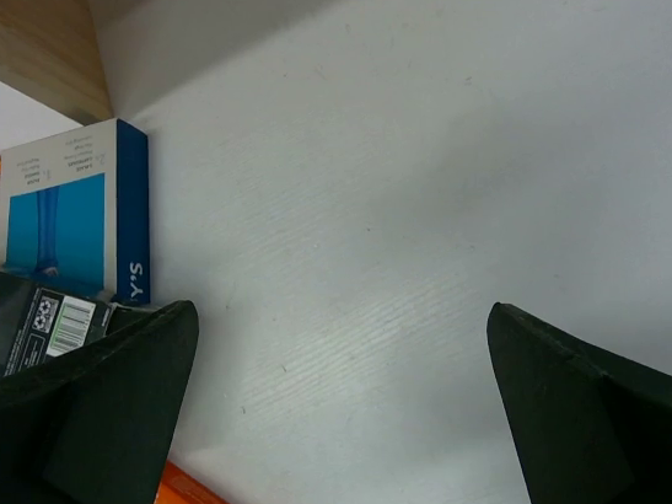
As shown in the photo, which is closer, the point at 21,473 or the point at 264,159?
the point at 21,473

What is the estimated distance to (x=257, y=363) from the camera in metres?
0.32

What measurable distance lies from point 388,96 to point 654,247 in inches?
7.26

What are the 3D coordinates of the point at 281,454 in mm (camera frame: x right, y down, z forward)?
(-33, 125, 302)

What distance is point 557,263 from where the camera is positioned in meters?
0.27

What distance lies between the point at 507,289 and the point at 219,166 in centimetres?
21.7

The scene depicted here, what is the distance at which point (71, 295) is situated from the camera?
263 millimetres

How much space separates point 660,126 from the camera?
27.1cm

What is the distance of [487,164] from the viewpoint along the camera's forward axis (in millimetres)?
297

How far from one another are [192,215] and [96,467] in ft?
0.91

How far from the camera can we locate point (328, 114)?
33.6cm

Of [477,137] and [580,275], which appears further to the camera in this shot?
[477,137]

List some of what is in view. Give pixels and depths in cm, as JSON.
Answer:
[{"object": "shelf", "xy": [14, 26], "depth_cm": 31.9}]

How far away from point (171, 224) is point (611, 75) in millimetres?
308

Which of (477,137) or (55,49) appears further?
(55,49)

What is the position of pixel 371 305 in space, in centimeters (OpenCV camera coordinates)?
(2.2, 3.3, 30.2)

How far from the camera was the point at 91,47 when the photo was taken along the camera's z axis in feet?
1.31

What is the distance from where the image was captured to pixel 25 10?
337 mm
